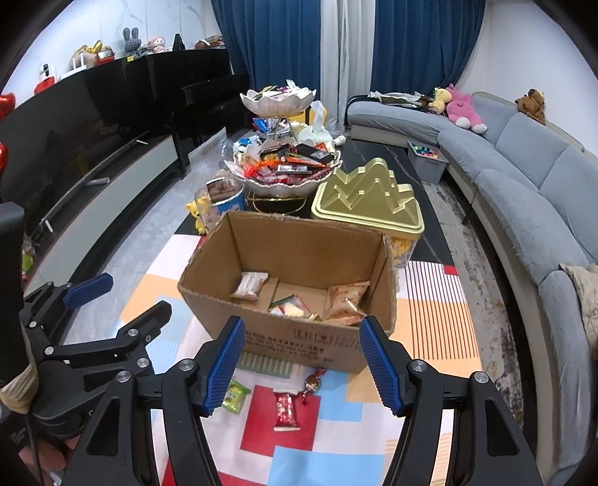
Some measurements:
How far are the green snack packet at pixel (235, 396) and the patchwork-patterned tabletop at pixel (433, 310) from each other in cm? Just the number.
36.9

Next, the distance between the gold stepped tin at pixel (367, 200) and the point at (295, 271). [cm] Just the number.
17.3

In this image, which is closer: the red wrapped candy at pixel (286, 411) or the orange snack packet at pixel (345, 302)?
red wrapped candy

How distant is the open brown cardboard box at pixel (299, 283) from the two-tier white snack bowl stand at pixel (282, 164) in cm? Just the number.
27.6

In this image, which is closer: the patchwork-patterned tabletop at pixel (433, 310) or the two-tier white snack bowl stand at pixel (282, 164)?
patchwork-patterned tabletop

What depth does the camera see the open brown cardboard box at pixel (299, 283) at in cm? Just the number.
40.8

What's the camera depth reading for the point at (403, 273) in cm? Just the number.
43.5

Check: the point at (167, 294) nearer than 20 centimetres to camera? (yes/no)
No

